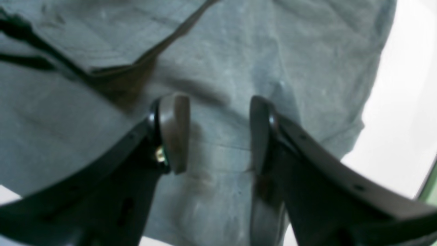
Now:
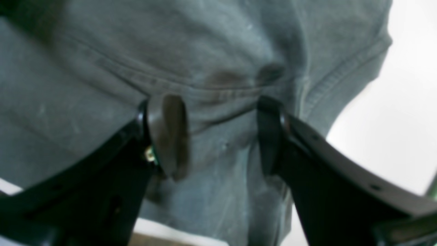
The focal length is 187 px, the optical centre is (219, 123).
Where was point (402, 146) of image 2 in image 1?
hidden
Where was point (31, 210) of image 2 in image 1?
on the gripper
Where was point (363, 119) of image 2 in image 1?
hidden
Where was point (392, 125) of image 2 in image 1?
hidden
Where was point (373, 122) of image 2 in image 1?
hidden
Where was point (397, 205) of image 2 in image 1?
on the gripper
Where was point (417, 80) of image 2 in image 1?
[361, 156]
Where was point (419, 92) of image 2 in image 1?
[364, 164]
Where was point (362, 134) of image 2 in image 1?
hidden
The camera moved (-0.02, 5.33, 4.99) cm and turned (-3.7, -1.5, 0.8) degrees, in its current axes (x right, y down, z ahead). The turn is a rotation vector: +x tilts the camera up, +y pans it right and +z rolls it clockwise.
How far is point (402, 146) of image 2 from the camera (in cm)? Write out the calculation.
In image 1: hidden, so can't triangulate
Depth by eye ~ 15.9 cm
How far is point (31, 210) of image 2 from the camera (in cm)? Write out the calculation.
In image 1: it moves with the camera, so can't triangulate
Depth by eye ~ 4.4 cm
